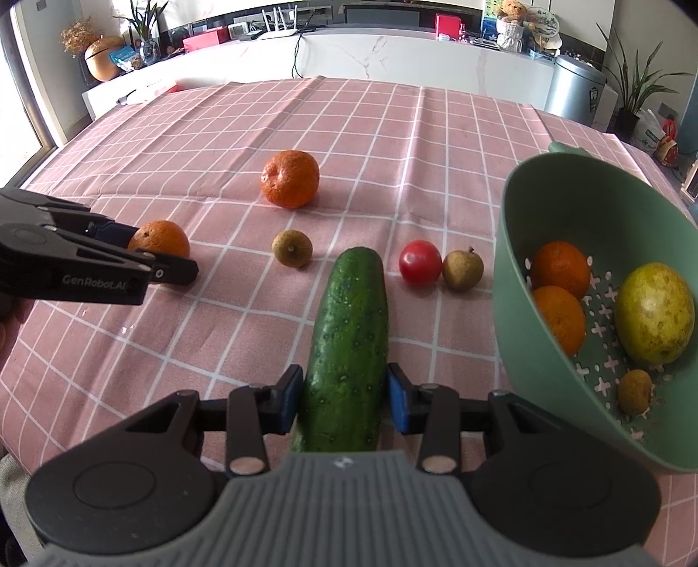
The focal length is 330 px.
<question>In which direction, left or right, would the green strainer bowl near (578, 199) travel across the frame if it were brought toward the middle?</question>
<answer>Left</answer>
<question>Would it be accurate to say the orange near (292, 174) is farther from the camera than the cucumber?</question>
<answer>Yes</answer>
<question>If a horizontal line swept up the image from its bottom edge, which would it touch first, the red tomato near (420, 258) or the cucumber?</question>
<answer>The cucumber</answer>
<question>To slide the green strainer bowl near (578, 199) away from the centre of the photo, which side of it should I push, left or right?</question>
<answer>Left</answer>
